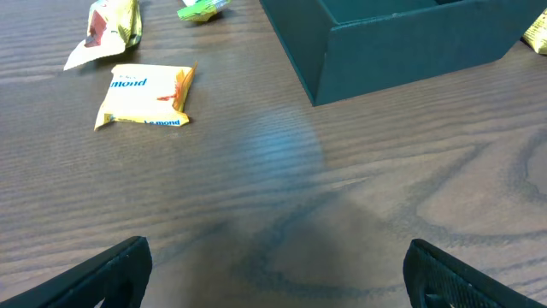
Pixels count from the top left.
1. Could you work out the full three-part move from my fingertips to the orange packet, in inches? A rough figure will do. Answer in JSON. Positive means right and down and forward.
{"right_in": -4, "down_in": -1, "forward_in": 6}
